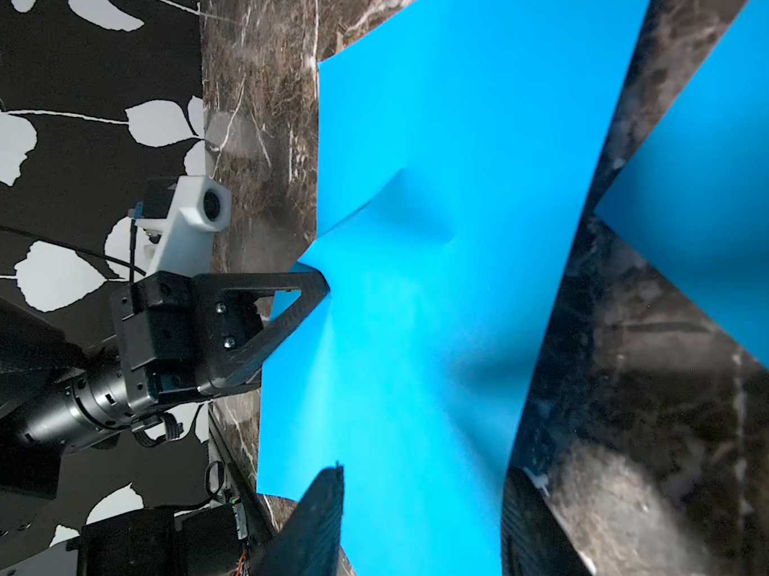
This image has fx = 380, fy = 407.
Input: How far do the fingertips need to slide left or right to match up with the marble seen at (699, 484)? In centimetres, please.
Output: Compared with the fingertips, the marble seen at (699, 484) sits off to the side by 6.4 centimetres to the right.
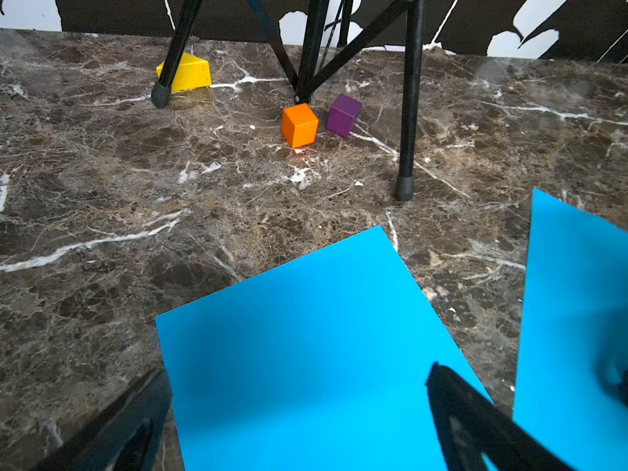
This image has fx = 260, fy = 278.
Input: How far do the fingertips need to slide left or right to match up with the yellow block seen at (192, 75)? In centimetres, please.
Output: Compared with the fingertips, the yellow block seen at (192, 75) sits off to the side by 12.2 centimetres to the left.
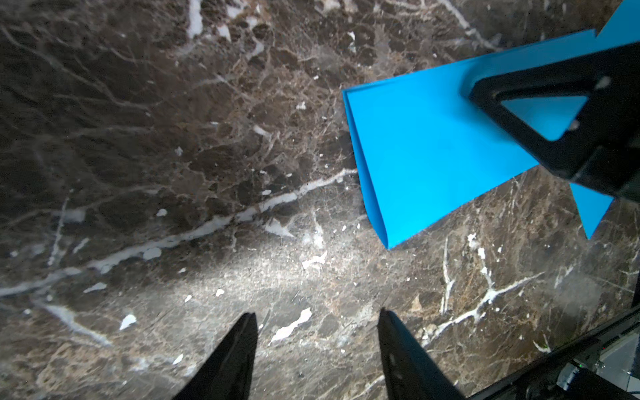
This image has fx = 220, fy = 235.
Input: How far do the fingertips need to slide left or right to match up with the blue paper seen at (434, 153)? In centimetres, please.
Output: Compared with the fingertips, the blue paper seen at (434, 153) sits off to the side by 9.5 centimetres to the right.
